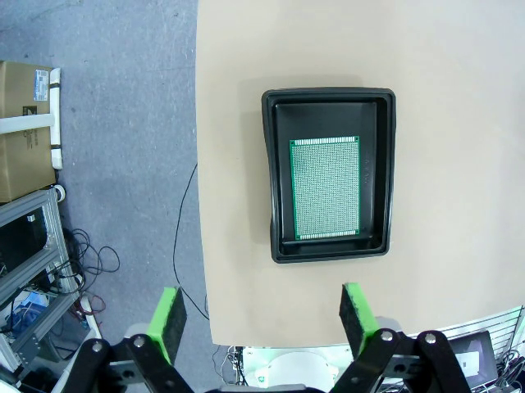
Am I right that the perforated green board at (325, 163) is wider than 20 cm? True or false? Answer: False.
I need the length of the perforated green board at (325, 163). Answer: 11.8 cm.
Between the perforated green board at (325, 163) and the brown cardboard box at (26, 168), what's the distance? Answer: 130.4 cm.
